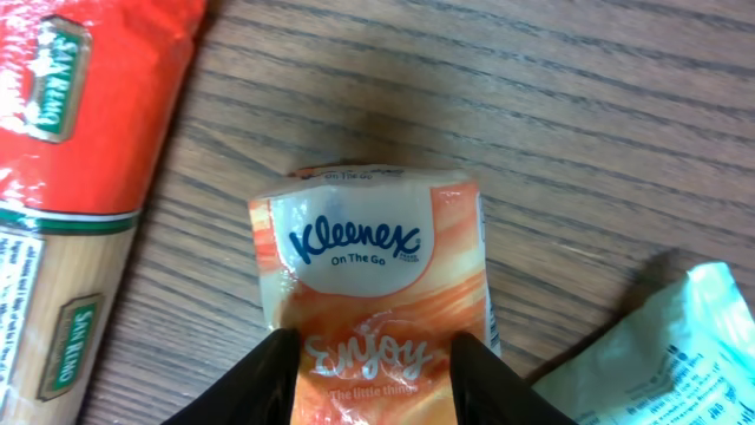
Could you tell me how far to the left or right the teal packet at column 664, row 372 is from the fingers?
6.8 centimeters right
